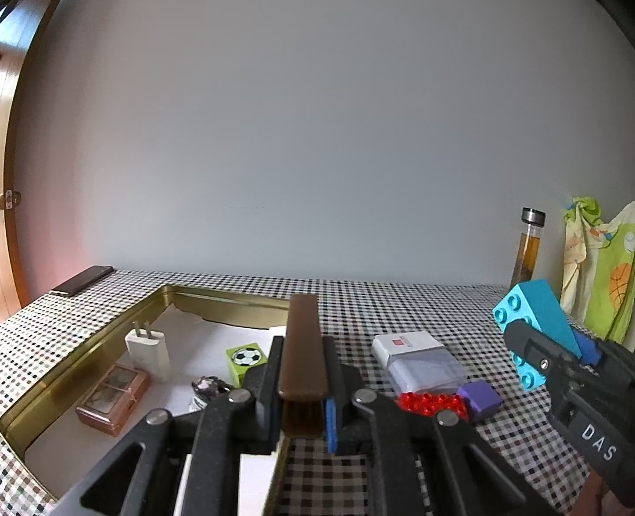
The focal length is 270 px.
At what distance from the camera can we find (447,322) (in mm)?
384

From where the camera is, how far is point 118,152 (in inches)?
17.66

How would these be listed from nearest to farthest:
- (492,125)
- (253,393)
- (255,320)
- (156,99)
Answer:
1. (253,393)
2. (255,320)
3. (156,99)
4. (492,125)

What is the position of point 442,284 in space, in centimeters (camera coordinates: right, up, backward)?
(28.8, -5.7, -56.9)

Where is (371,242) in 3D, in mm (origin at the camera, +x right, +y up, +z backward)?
(109, 31, -535)

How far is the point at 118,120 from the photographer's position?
1.404 ft

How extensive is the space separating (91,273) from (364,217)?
23.27 inches

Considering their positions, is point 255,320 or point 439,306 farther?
point 439,306

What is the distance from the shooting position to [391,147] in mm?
488

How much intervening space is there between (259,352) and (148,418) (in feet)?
0.55

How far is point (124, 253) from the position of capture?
1.658 ft

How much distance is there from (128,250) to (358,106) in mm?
582

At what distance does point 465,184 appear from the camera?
0.51 metres

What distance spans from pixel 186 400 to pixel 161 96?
57.5 cm

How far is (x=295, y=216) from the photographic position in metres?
0.52

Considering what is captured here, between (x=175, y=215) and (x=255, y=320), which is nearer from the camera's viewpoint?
(x=255, y=320)

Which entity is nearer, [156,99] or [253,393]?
[253,393]

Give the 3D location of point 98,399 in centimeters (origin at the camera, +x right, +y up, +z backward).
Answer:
(-17.3, -10.9, -13.6)

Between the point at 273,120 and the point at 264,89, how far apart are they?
71 mm

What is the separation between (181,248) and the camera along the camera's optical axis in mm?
514

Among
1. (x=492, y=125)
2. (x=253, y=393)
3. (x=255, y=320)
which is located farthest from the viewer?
(x=492, y=125)

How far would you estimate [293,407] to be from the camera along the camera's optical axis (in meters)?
0.08

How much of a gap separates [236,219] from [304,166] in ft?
0.55
